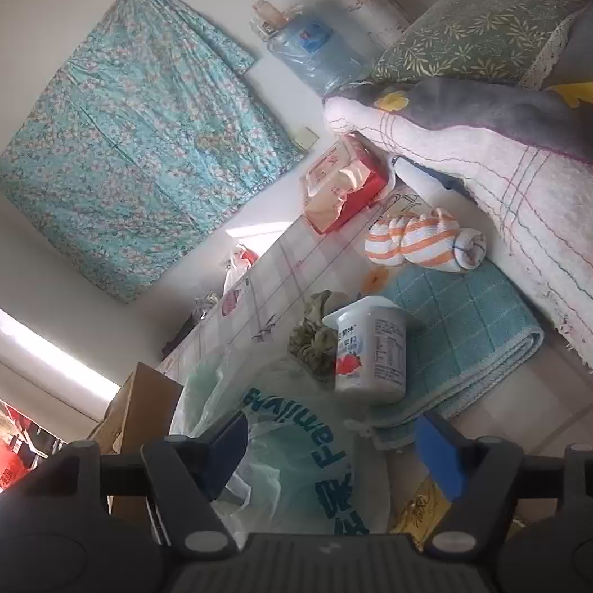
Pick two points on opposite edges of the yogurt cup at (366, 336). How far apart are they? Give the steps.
Physical span ≈ 7.8 cm
Opposite edges: (358, 401), (372, 295)
Apparent span = √((372 − 358)² + (401 − 295)²) = 107 px
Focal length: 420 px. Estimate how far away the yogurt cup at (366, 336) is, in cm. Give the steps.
Distance = focal length × physical span / apparent span = 420 × 7.8 / 107 = 30.6 cm
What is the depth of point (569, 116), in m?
0.231
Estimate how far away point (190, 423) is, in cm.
30.9
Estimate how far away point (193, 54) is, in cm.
154.6
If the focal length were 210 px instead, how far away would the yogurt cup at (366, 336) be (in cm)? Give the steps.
Distance = focal length × physical span / apparent span = 210 × 7.8 / 107 = 15.3 cm
